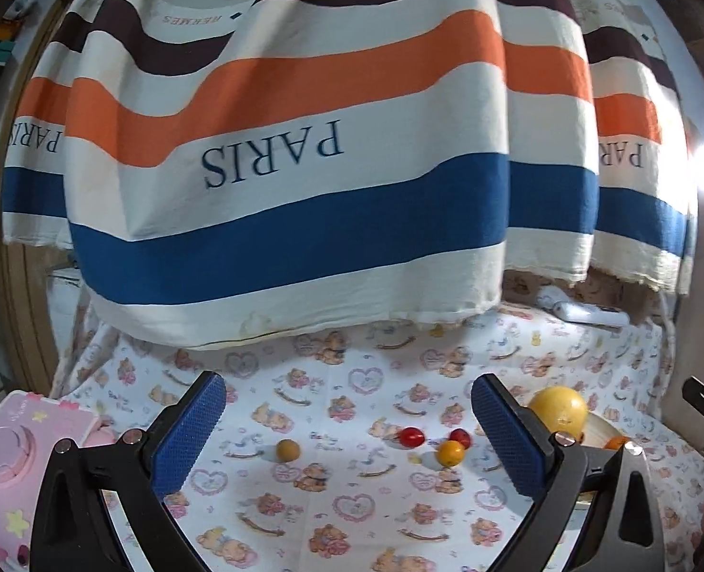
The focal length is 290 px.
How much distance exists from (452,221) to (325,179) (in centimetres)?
10.5

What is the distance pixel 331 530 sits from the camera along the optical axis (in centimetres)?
17.1

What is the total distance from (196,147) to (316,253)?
0.136m

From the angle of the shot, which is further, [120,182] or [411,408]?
[411,408]

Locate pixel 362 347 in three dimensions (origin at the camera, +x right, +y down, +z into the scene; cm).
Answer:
(1.1, 6.2, 29.2)

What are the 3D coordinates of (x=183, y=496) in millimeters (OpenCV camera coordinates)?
(-143, 181, 171)

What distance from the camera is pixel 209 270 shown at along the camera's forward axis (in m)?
0.228

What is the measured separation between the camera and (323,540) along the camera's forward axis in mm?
160

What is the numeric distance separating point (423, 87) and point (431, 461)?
13.94 inches

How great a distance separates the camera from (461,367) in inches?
11.64

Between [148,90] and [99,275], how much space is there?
214mm

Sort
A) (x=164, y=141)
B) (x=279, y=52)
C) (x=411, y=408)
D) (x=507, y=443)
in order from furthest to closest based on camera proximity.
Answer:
(x=411, y=408)
(x=164, y=141)
(x=279, y=52)
(x=507, y=443)

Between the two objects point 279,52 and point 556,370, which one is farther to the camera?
point 556,370

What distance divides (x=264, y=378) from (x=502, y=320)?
0.882 ft

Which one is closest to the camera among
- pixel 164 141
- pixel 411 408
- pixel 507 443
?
pixel 507 443

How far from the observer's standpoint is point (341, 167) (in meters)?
0.222

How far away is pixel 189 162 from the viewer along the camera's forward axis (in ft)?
0.649

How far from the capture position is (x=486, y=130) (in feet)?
0.551

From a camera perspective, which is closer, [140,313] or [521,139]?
[140,313]

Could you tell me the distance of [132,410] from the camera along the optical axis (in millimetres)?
264

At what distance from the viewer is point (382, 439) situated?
29.3cm

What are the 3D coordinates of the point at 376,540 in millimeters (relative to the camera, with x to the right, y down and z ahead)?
(21, 199, 164)

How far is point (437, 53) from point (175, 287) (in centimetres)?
30.1
